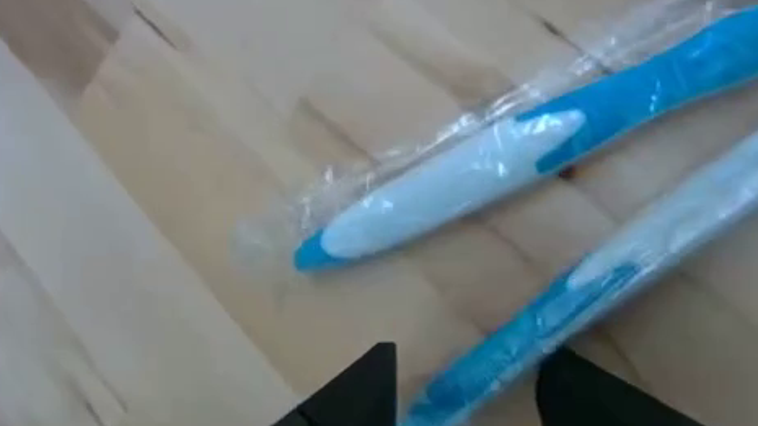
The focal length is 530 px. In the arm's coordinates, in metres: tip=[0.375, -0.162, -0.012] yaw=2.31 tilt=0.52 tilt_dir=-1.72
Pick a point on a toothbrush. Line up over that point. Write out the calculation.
Toothbrush: at (528, 144)
Where the gripper would land: (471, 364)
Error right in the picture ≈ 0.014 m
Error up in the picture ≈ 0.043 m
Picture right, in the arm's axes = (cos(yaw), sin(yaw)) = (cos(2.31), sin(2.31)) = (-0.674, 0.739)
Picture up, in the arm's axes = (-sin(yaw), cos(yaw)) = (-0.739, -0.674)
Move = error right × picture right + error up × picture up = 0.014 × (-0.674, 0.739) + 0.043 × (-0.739, -0.674) = (-0.041, -0.019) m
Goal = tip + move = (0.375, -0.162) + (-0.041, -0.019) = (0.334, -0.181) m
Length of the move = √((-0.041)² + (-0.019)²) = 0.045 m
Lined up before moving (within 0.02 m)? 0.045 ≥ 0.02, so no
